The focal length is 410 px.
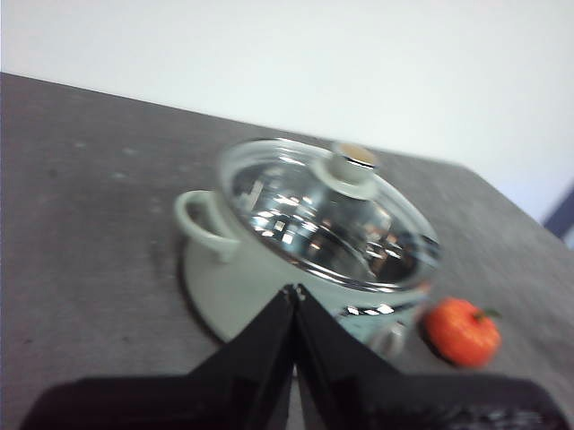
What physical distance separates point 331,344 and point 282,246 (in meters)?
0.223

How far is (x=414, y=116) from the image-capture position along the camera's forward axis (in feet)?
3.423

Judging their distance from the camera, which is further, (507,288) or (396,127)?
(396,127)

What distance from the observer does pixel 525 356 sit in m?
0.550

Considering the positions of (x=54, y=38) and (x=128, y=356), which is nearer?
(x=128, y=356)

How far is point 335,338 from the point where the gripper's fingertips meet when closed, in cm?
4.0

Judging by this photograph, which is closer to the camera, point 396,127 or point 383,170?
point 383,170

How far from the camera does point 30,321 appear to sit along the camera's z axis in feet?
1.116

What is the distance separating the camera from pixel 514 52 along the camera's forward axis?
3.331ft

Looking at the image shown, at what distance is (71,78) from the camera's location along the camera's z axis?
0.720 metres

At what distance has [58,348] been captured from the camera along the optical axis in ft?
1.087

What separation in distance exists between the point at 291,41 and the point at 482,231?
0.553 m

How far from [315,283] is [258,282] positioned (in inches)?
1.87

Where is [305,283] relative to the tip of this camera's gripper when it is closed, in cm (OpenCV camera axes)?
(0.9, 2.5, 17.7)

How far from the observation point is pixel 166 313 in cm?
39.8

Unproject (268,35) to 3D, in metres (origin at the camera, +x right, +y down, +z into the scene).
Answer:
(-0.048, -0.350, 0.792)

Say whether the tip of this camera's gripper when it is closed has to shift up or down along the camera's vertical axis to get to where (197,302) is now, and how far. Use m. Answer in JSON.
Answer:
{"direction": "down", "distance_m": 0.054}

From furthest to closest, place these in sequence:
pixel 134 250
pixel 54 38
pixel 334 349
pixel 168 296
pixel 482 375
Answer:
pixel 54 38, pixel 134 250, pixel 168 296, pixel 334 349, pixel 482 375

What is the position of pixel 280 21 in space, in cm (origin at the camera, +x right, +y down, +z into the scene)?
(-2.5, -37.2, 78.4)

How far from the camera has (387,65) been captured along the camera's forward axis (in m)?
0.925

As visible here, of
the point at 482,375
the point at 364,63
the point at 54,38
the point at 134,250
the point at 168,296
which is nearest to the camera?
the point at 482,375

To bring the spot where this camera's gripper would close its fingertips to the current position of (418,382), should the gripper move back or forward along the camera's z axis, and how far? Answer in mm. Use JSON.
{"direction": "back", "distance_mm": 76}

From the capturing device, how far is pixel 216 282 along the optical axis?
1.156 ft

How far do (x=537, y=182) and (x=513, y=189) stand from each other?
0.098 meters

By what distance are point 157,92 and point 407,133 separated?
2.070 feet

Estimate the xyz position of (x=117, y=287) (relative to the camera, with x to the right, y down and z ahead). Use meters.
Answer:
(-0.173, 0.071, 0.402)

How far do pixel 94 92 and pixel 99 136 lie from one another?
0.549 ft
